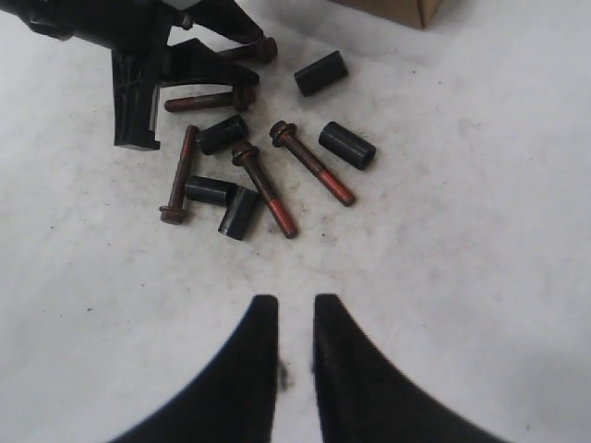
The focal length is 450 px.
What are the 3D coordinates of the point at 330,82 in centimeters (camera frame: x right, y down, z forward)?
(2.3, -8.0, 30.5)

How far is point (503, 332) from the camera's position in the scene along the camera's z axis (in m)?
0.244

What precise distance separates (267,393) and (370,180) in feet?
0.715

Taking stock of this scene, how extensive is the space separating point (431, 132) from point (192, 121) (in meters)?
0.175

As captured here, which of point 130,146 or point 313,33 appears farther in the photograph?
point 313,33

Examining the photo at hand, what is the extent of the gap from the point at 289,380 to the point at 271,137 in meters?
0.160

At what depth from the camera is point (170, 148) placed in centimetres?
34.3

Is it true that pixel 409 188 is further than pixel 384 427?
Yes

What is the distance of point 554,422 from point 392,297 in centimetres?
9.8

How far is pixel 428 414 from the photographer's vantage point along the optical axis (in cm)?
6.6

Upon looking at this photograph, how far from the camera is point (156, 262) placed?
1.063 ft

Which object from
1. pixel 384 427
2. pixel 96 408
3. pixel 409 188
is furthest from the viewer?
pixel 96 408

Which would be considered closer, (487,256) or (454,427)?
(454,427)

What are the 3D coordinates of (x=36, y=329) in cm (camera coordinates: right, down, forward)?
(-19.7, 9.8, 34.5)

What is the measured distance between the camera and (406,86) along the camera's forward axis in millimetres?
293

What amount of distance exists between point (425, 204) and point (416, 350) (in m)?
0.085

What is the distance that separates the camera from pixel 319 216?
0.960 ft

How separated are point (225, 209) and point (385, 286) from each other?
0.122 meters

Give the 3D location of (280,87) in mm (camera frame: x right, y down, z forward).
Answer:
(-12, -82, 324)

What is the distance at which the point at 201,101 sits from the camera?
0.332 metres

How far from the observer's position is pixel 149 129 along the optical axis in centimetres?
25.6

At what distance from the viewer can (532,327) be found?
241 millimetres

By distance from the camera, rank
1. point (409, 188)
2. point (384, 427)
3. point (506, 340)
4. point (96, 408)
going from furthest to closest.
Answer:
point (96, 408), point (409, 188), point (506, 340), point (384, 427)
